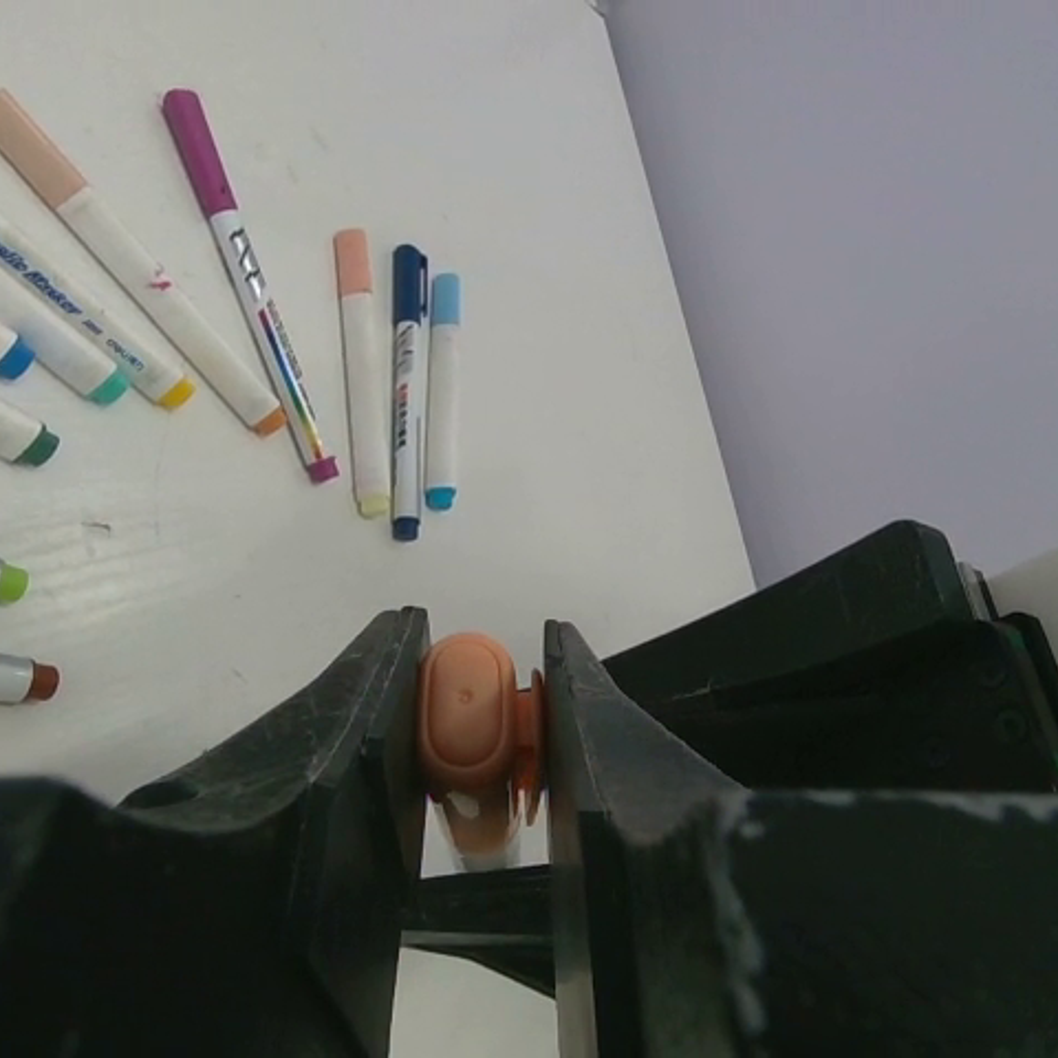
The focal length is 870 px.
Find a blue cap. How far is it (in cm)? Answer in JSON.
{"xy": [448, 285], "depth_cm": 41.3}
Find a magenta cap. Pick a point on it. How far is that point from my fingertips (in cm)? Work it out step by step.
Where the fingertips would meet: at (487, 631), depth ≈ 15.0 cm
Magenta cap: at (184, 111), depth ≈ 29.0 cm
Forward = object depth − fingertip depth = 29.0 − 15.0 = 14.0 cm
Right of the fingertips ≈ -10.8 cm
Down from the fingertips ≈ -16.1 cm
Total distance = √(forward² + right² + down²) = √(14.0² + (-10.8)² + (-16.1)²) = 23.9 cm
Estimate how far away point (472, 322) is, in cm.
43.8
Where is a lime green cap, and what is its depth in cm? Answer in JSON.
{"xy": [12, 583], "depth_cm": 20.8}
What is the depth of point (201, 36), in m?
0.317
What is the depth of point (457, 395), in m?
0.398
